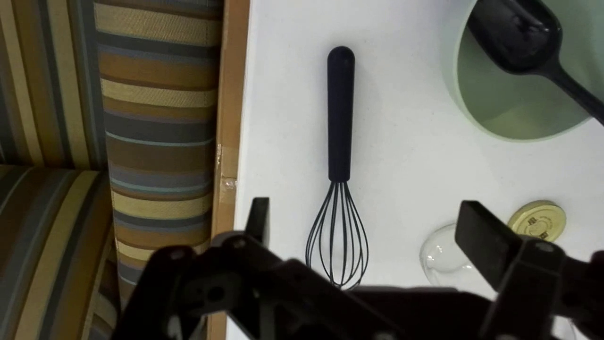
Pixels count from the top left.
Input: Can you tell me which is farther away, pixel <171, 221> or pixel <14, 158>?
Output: pixel <14, 158>
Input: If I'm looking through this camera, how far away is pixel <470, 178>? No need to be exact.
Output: 15 in
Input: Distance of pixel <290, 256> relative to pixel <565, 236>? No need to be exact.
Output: 14 in
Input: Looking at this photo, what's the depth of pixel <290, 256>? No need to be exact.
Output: 16 in
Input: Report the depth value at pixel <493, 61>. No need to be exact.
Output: 11 in
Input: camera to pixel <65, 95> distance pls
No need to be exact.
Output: 21 in
